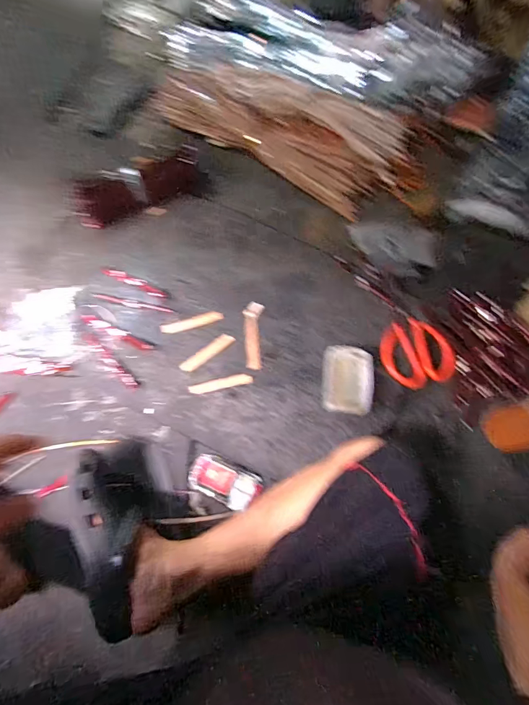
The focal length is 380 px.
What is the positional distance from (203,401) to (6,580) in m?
0.362

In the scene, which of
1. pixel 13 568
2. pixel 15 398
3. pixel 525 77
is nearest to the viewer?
pixel 13 568

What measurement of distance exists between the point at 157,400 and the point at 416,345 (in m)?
0.458

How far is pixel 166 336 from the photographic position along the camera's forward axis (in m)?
0.687

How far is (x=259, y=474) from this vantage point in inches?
25.01

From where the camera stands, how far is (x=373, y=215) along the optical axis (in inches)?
31.44

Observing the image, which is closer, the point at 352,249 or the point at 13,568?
the point at 13,568

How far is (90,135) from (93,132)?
0.012 metres

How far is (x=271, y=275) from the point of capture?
742mm

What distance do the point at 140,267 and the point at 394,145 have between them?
1.970 ft

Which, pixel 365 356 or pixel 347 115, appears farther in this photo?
pixel 347 115

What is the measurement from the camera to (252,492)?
2.061 feet

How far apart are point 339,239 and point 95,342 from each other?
501 mm

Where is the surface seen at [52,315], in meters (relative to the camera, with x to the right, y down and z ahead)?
(-0.385, -0.067, 0.698)

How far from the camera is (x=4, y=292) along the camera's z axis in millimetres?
740

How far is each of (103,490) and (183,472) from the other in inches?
5.10

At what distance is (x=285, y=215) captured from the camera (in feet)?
2.576

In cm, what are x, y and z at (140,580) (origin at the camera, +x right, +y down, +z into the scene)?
(-17.1, 31.6, 53.2)

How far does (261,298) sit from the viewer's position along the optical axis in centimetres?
72.3

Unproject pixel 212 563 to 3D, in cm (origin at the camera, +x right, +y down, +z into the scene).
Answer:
(-7.2, 29.2, 53.3)

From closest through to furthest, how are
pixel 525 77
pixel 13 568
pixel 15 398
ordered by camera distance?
pixel 13 568, pixel 15 398, pixel 525 77

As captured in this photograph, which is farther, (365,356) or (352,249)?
(352,249)

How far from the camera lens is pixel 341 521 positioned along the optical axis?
50.1cm
